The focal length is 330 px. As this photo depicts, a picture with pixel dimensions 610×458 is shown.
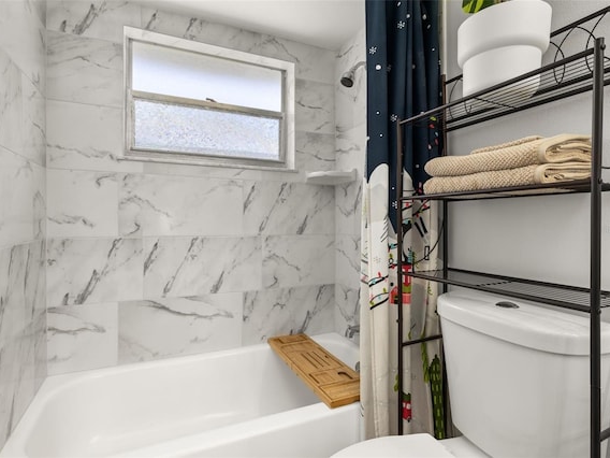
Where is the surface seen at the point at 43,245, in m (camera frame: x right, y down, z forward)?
(-1.18, 0.07, 1.47)

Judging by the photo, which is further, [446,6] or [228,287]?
[228,287]

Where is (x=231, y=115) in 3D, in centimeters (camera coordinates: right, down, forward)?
(-43, -66, 193)

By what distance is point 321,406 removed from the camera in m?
1.31

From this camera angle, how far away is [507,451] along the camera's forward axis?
3.03ft

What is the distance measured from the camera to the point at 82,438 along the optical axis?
1.48 m

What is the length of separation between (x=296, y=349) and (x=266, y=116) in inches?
53.9

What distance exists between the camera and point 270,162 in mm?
1999

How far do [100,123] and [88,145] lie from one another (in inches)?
4.9

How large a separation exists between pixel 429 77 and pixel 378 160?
1.45 ft

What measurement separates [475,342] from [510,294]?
20 cm

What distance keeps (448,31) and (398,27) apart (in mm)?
294

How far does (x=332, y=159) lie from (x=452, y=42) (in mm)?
899

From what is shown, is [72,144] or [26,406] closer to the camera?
[26,406]

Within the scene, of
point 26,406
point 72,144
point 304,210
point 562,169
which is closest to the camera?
point 562,169

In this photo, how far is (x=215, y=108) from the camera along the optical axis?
6.19 feet

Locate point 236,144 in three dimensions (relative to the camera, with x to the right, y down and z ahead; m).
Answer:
(-0.40, -0.50, 1.94)

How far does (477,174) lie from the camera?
0.98 m

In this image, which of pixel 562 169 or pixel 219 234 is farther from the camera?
pixel 219 234

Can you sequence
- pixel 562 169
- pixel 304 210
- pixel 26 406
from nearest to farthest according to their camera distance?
pixel 562 169
pixel 26 406
pixel 304 210

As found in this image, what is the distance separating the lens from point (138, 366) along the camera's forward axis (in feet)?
5.40

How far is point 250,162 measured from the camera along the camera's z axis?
1947 mm

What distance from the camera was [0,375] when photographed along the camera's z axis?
1.03 m
